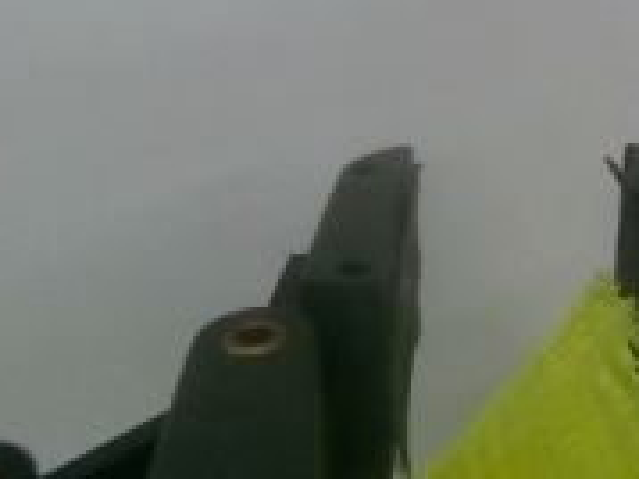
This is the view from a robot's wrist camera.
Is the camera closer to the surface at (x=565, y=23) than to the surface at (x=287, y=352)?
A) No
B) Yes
A

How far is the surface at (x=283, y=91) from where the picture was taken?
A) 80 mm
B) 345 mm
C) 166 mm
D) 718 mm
C

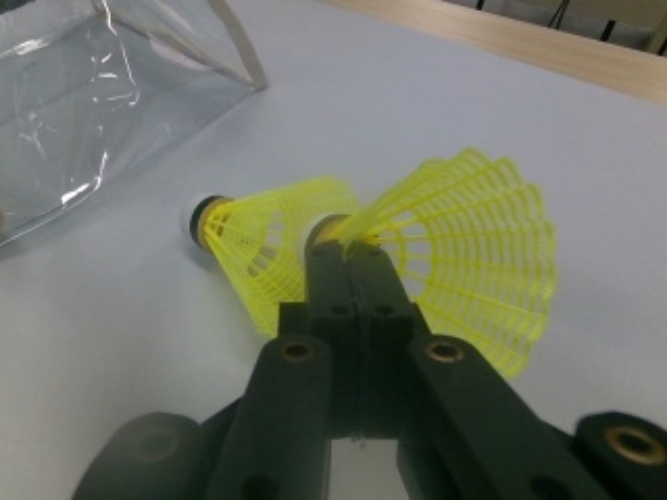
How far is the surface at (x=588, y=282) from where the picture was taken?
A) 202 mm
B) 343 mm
A

